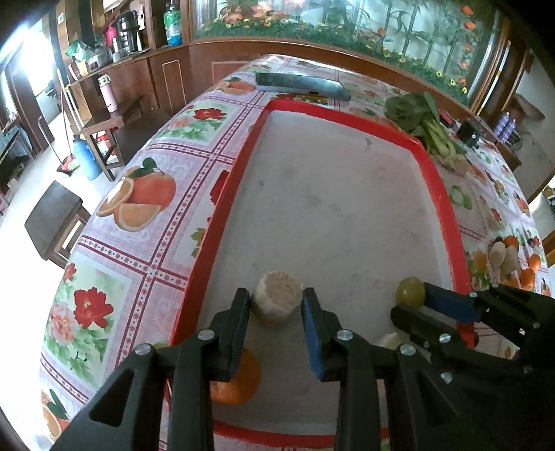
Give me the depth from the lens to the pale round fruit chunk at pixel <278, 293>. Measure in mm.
108 millimetres
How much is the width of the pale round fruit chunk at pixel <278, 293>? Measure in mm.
23 millimetres
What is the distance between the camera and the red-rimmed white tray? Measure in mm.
178 millimetres
